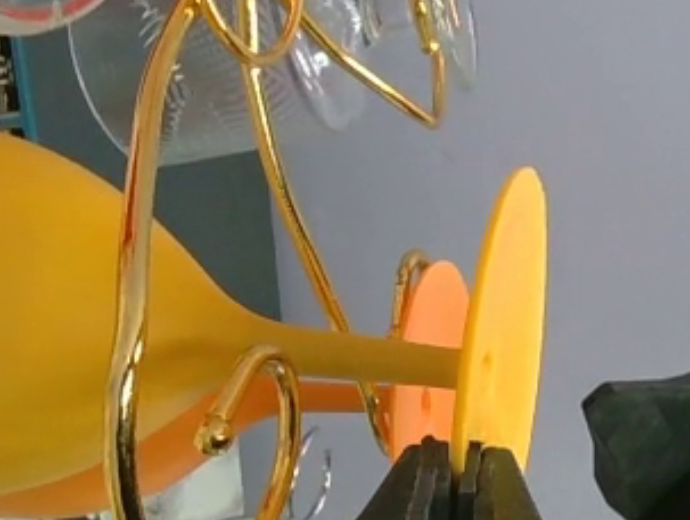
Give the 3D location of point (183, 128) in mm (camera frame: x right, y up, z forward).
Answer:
(-50, 41, 304)

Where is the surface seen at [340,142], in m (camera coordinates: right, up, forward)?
(-0.001, 0.104, 0.832)

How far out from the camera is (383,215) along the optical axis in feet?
2.689

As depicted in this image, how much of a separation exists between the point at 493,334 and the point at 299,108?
16.6 centimetres

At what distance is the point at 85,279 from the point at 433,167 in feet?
2.177

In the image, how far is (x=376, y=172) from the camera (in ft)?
2.690

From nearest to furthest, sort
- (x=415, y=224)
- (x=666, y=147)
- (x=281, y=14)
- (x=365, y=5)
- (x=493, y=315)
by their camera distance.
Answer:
(x=493, y=315) < (x=281, y=14) < (x=365, y=5) < (x=666, y=147) < (x=415, y=224)

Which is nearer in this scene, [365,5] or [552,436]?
[365,5]

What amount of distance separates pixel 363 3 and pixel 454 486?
7.78 inches

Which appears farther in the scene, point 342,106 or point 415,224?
point 415,224

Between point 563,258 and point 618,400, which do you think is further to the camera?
point 563,258

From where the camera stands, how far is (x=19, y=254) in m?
0.150

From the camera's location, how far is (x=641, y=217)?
0.731m

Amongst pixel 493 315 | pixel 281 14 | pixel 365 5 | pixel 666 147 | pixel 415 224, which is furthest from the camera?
pixel 415 224

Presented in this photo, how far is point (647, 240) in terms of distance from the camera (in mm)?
729

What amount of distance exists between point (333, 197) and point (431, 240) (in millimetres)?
100

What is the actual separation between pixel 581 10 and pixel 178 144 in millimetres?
529

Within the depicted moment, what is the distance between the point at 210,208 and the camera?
0.727 m

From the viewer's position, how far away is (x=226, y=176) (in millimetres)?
753

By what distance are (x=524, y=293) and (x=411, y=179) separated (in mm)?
646

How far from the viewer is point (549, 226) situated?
76.1cm

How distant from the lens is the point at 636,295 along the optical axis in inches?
28.90

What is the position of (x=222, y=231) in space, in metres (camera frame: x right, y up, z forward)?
(-0.094, 0.021, 0.741)
